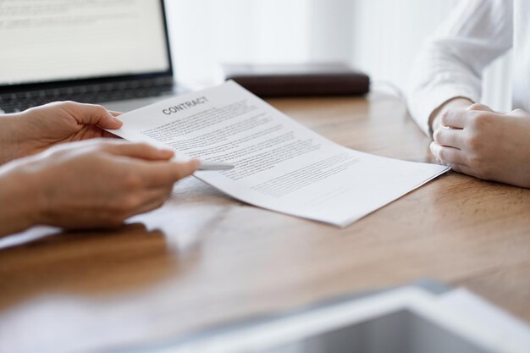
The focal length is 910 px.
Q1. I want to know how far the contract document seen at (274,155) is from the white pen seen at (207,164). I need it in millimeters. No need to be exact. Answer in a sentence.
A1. The real-world distance between the contract document seen at (274,155) and the white pen seen at (207,164) is approximately 92 mm.

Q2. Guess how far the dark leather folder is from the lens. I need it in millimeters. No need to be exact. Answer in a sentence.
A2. Seen from the camera, the dark leather folder lies at a depth of 1172 mm.

